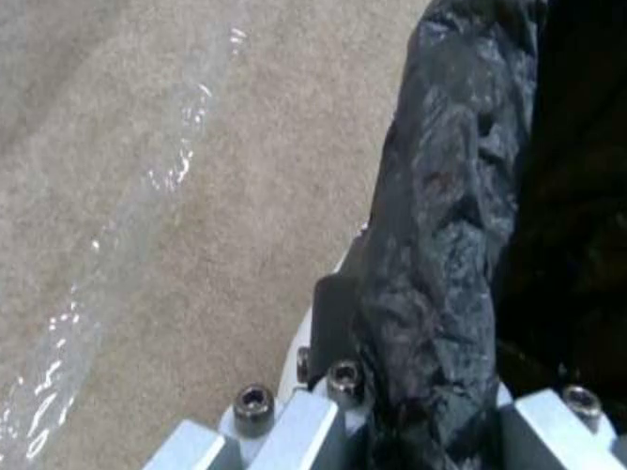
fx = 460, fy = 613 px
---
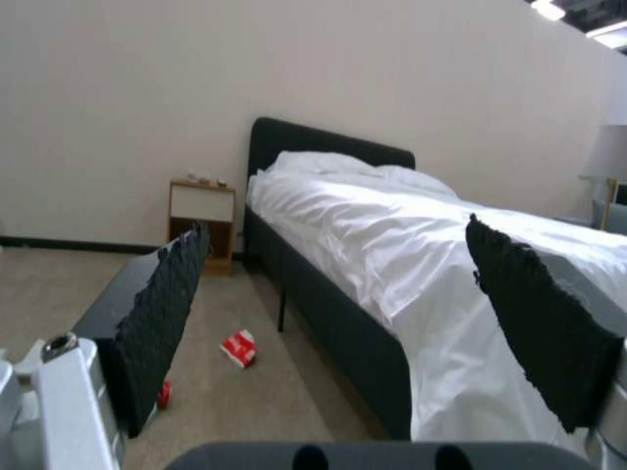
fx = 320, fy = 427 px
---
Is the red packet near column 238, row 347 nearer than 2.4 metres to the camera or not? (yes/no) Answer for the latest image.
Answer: yes
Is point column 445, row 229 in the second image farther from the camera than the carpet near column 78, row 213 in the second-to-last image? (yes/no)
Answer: yes
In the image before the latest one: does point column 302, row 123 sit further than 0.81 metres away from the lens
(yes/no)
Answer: no
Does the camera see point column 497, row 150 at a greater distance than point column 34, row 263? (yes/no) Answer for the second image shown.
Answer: yes
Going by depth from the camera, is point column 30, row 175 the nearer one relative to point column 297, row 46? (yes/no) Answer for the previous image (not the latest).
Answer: yes
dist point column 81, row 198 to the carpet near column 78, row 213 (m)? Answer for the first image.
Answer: roughly 0.013 metres
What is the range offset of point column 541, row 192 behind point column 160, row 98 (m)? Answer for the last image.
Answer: roughly 1.569 metres
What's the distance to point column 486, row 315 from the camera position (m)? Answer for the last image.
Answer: roughly 0.524 metres
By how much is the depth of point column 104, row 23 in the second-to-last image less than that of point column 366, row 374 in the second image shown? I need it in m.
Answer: 0.300 metres
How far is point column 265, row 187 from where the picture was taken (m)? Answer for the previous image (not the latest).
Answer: roughly 0.480 metres
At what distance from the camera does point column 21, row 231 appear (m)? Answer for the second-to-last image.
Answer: roughly 0.431 metres
